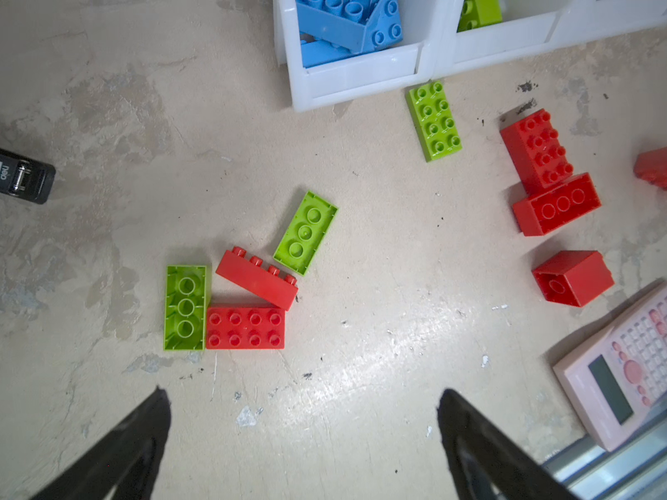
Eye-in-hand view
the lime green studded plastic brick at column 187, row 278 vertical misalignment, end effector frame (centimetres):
down by 4.0
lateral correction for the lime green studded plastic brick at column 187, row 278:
left
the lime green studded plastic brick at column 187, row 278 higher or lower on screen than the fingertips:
higher
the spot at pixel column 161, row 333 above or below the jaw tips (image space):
above
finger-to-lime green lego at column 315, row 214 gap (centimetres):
17.1
